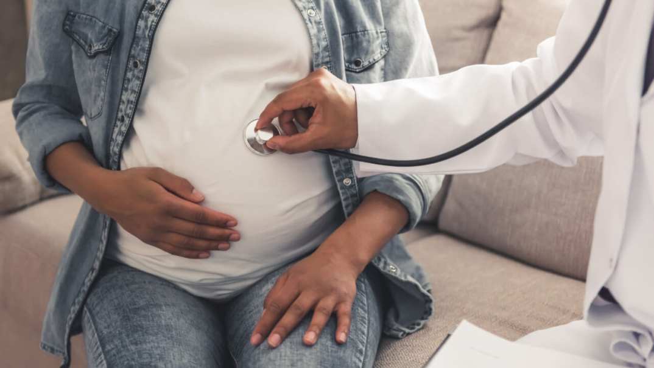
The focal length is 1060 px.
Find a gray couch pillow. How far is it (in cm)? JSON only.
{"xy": [528, 212], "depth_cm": 168.6}
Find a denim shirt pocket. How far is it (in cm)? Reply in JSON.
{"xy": [91, 58], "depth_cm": 139.5}
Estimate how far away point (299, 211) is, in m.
1.35
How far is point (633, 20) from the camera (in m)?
1.10
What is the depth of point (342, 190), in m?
1.38
